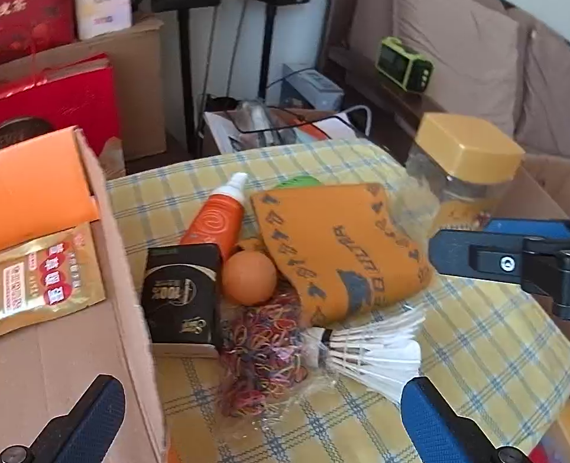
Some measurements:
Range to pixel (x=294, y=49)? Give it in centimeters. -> The camera is 95.9 cm from pixel (x=294, y=49).
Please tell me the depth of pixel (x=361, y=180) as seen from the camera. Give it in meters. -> Close to 0.411 m.
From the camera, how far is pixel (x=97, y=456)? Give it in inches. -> Approximately 2.7 in.
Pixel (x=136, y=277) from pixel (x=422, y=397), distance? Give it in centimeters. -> Approximately 22.6 cm.
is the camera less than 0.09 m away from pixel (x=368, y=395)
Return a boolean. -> False
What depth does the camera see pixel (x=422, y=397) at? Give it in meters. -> Maybe 0.087 m.
